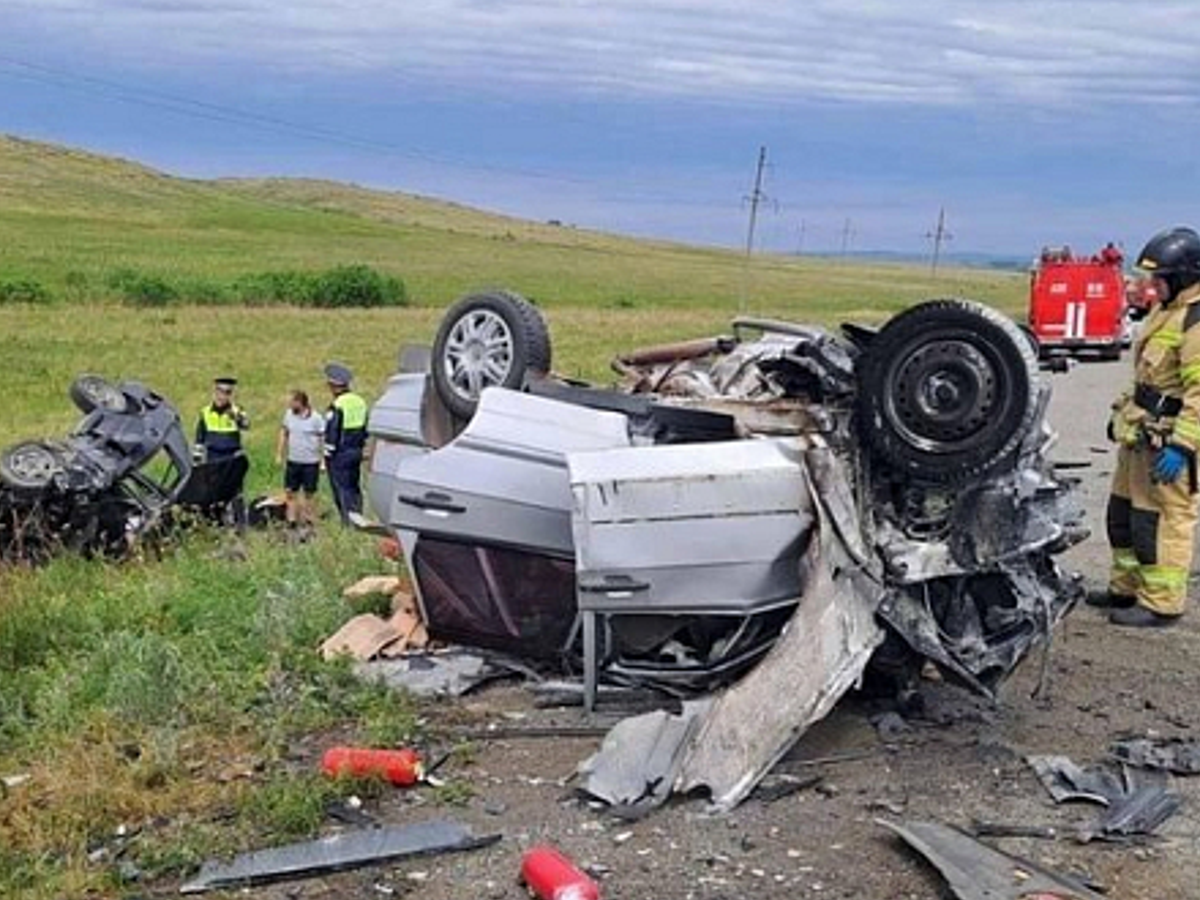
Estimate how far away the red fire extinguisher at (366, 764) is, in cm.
507.0
